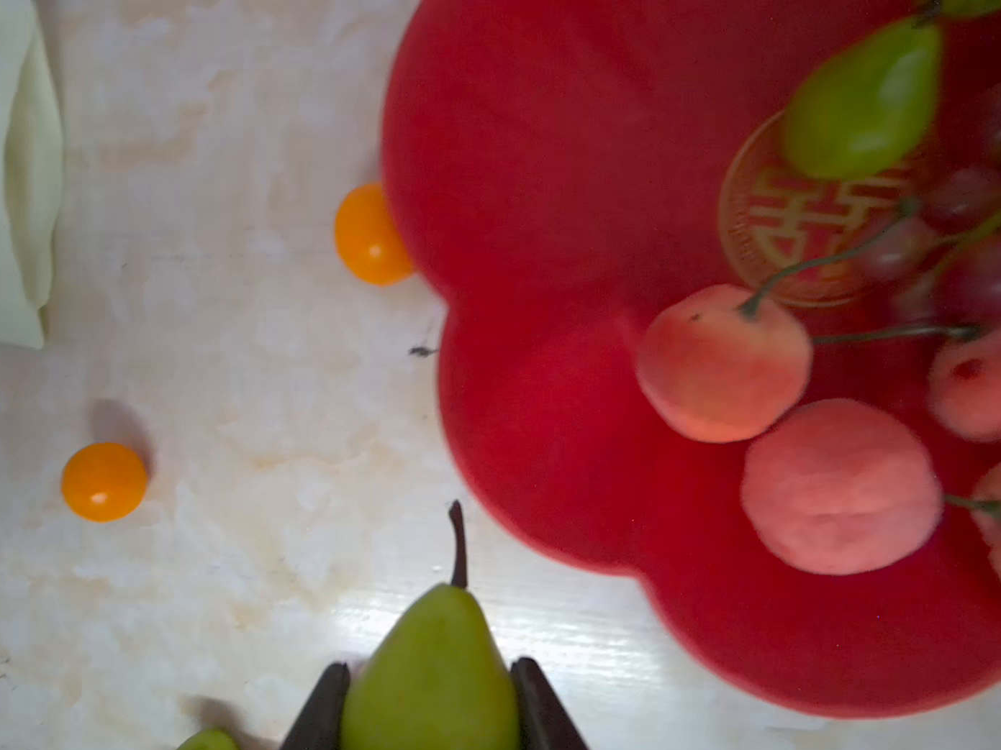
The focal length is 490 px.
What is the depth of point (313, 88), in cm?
18.4
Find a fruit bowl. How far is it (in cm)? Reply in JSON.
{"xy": [573, 118], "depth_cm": 15.1}
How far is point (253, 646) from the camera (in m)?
0.231
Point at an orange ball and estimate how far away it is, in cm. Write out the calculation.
Position in the image: (102, 474)
Opposite edges: (104, 443), (104, 521)
Size in the image = 521 - 443 = 78 px
Real size ~ 3.2 cm
Distance from the camera = focal length * real size / size in the image = 490 * 3.2 / 78 = 20.1 cm
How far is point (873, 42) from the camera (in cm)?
11.8
